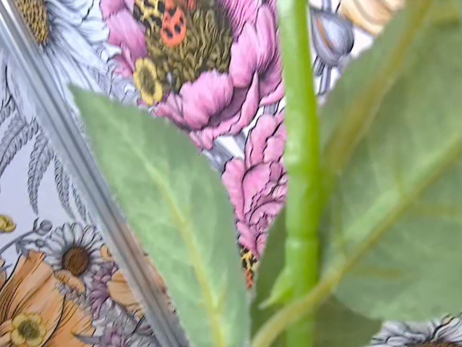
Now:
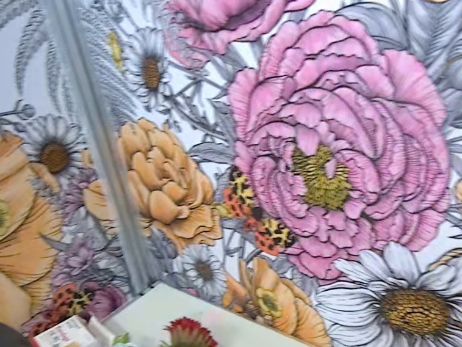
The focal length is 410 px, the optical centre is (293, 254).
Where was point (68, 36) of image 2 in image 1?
[70, 149]
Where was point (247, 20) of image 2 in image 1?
[226, 117]
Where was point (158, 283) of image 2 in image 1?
out of view
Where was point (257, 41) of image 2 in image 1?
[239, 134]
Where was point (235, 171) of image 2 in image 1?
[241, 248]
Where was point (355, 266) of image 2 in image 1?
hidden
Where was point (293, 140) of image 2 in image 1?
hidden
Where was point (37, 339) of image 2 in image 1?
out of view
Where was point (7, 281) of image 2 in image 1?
out of view
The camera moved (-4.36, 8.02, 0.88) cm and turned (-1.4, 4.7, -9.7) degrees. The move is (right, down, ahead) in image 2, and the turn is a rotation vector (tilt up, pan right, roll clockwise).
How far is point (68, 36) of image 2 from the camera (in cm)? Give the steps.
Match in image 1: (70, 149)
Lens distortion: small, but non-square pixels can throw off triangulation
Depth ≈ 69.9 cm
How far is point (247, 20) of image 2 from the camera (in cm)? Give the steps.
Match in image 1: (226, 117)
Lens distortion: small, but non-square pixels can throw off triangulation
Depth ≈ 53.1 cm
